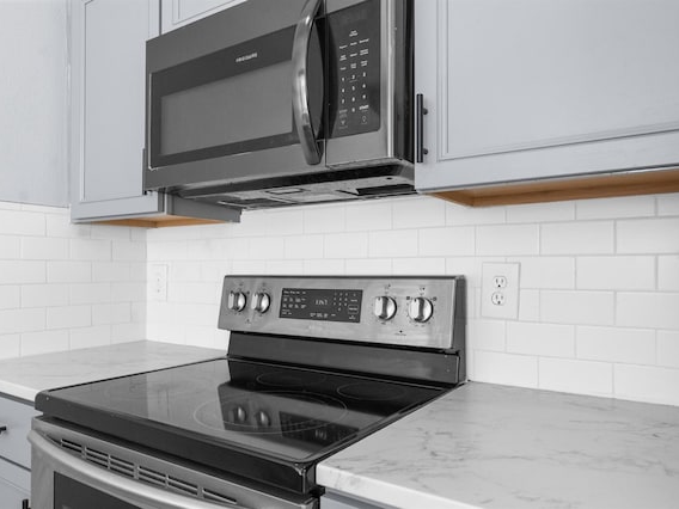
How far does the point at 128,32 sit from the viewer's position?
1589 mm

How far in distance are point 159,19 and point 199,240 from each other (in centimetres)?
75

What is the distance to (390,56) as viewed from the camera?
1.04 m

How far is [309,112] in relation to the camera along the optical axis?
3.49ft

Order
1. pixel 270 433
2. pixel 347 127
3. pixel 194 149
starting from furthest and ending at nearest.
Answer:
1. pixel 194 149
2. pixel 347 127
3. pixel 270 433

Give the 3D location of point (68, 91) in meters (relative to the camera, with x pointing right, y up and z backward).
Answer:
(-0.95, 0.58, -1.81)

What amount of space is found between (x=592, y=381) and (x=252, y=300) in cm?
96

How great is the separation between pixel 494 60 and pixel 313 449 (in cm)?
78

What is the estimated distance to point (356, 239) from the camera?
152cm

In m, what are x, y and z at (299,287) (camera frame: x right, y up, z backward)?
(-0.12, -0.10, -1.52)

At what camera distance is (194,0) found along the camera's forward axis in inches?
55.9

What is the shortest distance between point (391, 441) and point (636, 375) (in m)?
0.62

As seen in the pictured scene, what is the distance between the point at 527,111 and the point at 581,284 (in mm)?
456

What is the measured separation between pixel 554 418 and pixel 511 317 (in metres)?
0.32

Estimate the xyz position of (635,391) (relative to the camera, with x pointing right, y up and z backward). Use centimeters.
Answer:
(64, -30, -112)

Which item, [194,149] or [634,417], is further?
[194,149]

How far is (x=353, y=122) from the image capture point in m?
1.07

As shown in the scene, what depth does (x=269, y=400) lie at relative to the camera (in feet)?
3.74

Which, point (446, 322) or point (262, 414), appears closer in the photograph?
point (262, 414)

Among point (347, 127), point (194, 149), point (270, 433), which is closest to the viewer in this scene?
point (270, 433)

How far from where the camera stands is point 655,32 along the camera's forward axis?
84cm

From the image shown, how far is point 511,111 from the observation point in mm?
962

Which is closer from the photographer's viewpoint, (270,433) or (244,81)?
(270,433)
